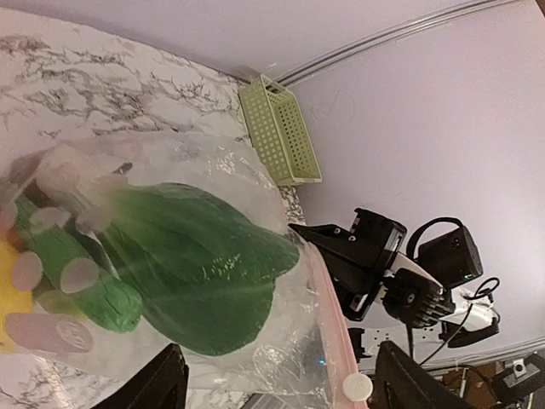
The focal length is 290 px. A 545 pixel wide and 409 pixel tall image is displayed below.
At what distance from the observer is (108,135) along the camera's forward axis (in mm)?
360

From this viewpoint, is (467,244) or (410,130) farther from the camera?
(410,130)

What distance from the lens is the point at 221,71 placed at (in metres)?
0.68

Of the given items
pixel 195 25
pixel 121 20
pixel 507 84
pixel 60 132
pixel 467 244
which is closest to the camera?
pixel 467 244

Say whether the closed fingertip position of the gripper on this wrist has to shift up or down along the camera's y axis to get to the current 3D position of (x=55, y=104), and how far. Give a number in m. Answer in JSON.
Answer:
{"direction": "up", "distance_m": 0.195}

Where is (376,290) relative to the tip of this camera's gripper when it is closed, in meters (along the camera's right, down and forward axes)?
(0.087, 0.019, 0.147)

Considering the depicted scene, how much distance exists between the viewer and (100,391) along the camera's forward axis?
249mm

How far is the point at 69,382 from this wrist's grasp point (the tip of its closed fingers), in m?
0.30

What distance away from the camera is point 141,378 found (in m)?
0.07

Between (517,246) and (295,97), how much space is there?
800mm

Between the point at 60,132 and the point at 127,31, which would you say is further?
the point at 127,31

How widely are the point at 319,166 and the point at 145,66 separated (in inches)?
22.52

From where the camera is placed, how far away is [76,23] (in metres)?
0.33

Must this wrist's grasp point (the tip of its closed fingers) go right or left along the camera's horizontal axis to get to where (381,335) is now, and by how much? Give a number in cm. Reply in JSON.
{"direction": "right", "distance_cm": 23.2}

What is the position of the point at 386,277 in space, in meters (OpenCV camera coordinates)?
(0.095, 0.059, 0.235)

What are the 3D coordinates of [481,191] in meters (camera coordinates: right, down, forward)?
(0.556, -0.052, 0.648)

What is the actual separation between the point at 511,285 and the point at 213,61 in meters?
1.02

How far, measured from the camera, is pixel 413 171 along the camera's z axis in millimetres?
735

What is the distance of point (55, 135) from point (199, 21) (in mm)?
364

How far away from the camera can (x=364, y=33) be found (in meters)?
0.69

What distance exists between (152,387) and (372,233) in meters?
0.22

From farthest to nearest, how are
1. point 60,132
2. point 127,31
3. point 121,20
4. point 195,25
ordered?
point 195,25 > point 127,31 > point 121,20 > point 60,132

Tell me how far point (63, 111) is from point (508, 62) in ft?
3.33

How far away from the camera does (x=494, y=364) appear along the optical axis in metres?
0.63

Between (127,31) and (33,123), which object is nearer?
(33,123)

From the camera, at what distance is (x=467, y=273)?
0.823 ft

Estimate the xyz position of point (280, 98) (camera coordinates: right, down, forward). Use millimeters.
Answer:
(8, -340, 831)
